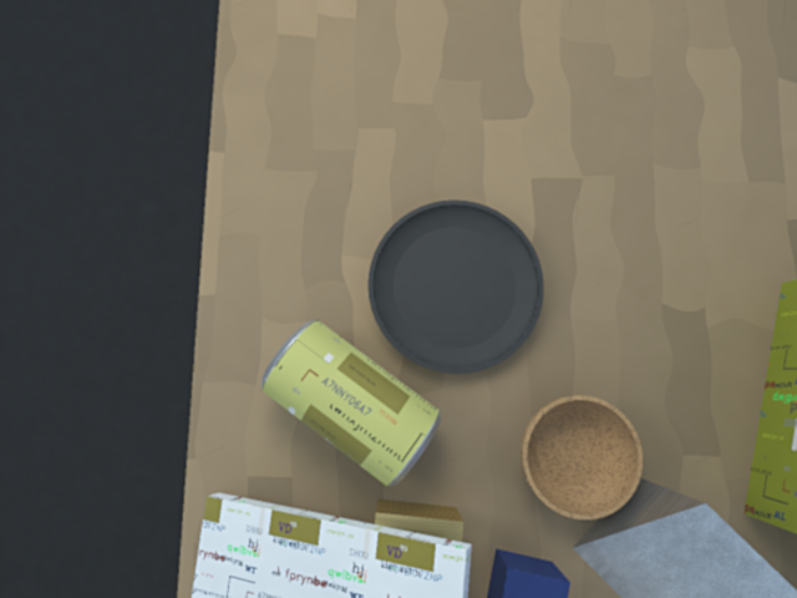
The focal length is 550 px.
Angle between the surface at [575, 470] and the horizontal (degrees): 0
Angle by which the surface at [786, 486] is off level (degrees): 90
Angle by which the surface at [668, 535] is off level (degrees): 52
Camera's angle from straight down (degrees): 8
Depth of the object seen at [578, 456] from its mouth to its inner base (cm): 3.0
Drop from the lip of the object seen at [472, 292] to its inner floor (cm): 1.0
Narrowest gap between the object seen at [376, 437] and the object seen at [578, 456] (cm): 6.4
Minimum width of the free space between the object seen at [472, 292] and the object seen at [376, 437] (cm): 2.2
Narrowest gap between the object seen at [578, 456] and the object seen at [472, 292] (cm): 4.6
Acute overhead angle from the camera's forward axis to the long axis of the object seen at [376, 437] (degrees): 59
